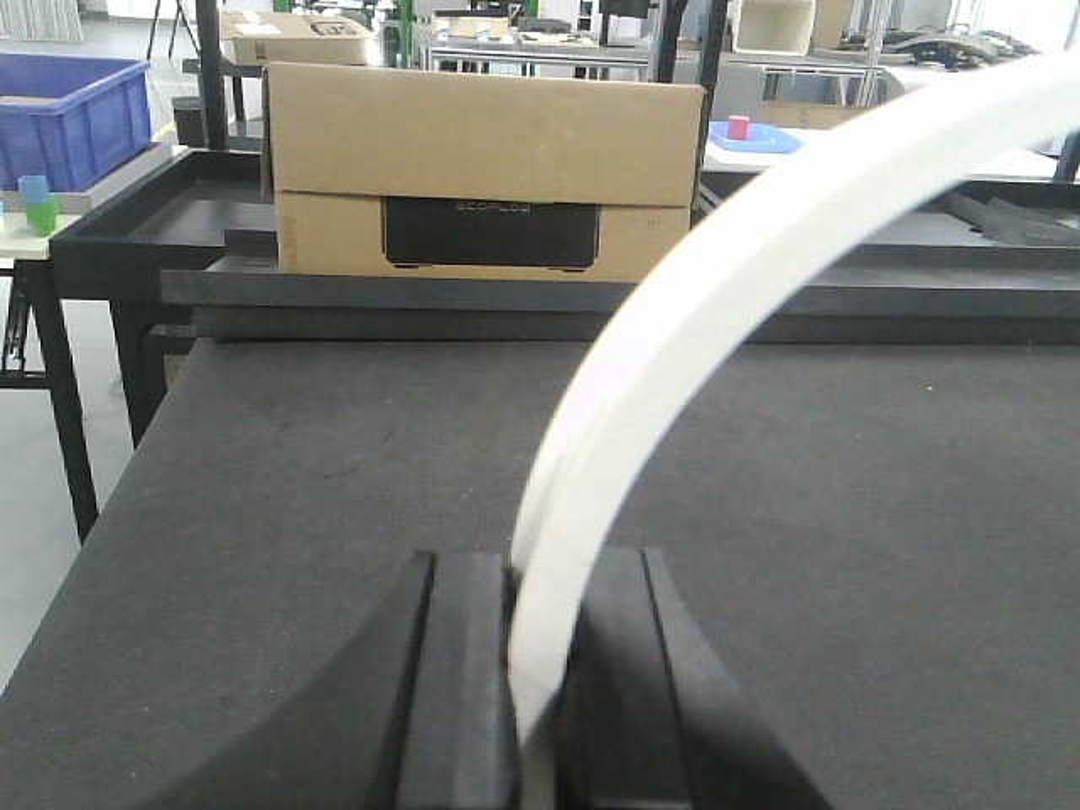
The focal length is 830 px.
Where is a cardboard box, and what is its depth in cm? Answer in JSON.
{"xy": [414, 176], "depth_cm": 88.6}
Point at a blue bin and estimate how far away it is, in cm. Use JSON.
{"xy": [73, 110], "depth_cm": 137.2}
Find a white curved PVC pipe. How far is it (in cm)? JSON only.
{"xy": [856, 178], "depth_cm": 8.1}
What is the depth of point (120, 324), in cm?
135.8
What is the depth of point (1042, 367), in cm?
98.6
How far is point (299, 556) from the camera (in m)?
0.611
